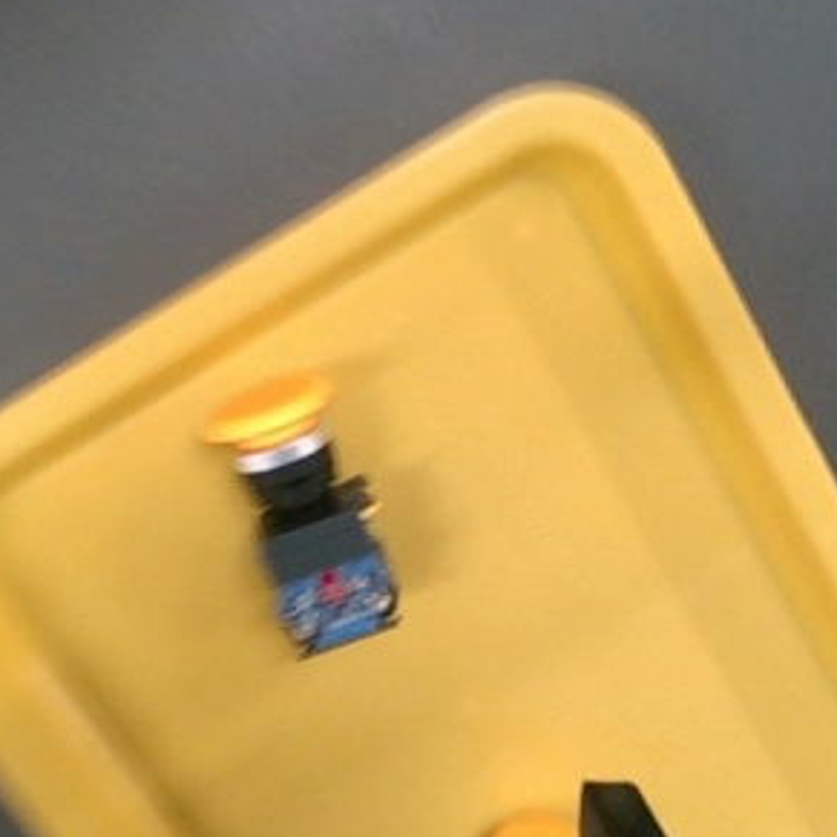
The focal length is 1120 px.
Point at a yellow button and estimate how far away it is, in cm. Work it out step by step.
Pixel: (280, 409)
Endpoints: (209, 436), (333, 390)
Size in pixels = √((333 - 209)² + (436 - 390)²) = 132 px
True size ≈ 3.8 cm
Depth = focal length · true size / size in pixels = 1120 · 3.8 / 132 = 32.2 cm
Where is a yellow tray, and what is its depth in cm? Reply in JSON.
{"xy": [651, 599], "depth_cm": 36.8}
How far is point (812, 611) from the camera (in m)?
0.367
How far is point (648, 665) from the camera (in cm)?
37.3
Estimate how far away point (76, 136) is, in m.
0.330
